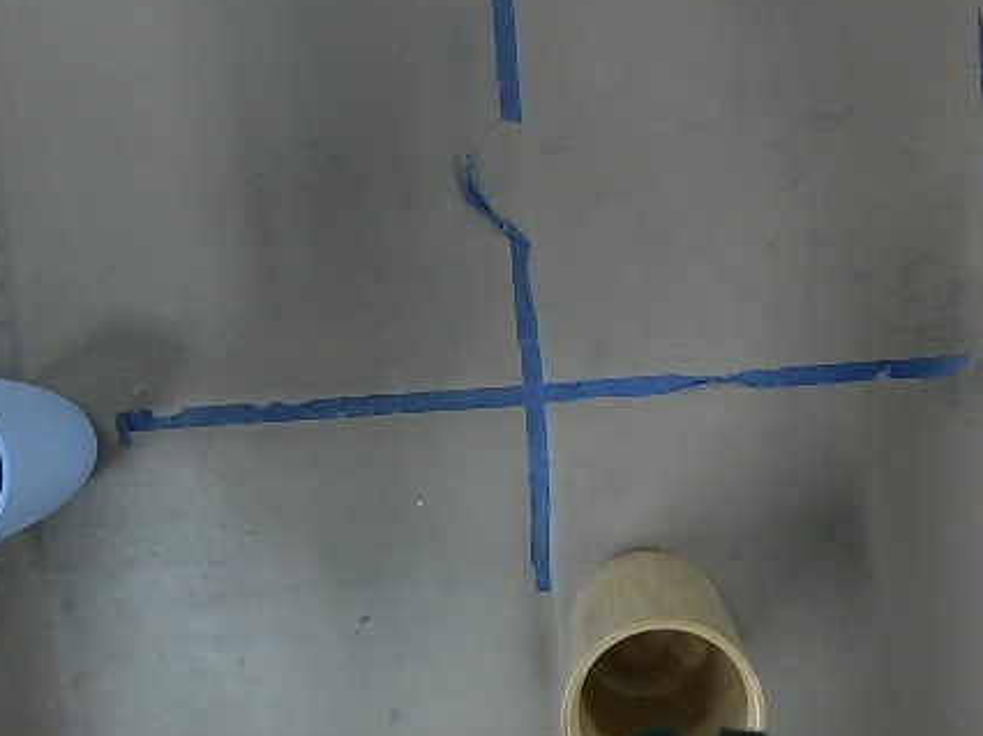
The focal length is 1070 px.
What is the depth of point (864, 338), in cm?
53.5
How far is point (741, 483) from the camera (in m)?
0.542
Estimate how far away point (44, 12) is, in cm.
50.9
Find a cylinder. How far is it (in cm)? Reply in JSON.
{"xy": [656, 661], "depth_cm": 54.1}
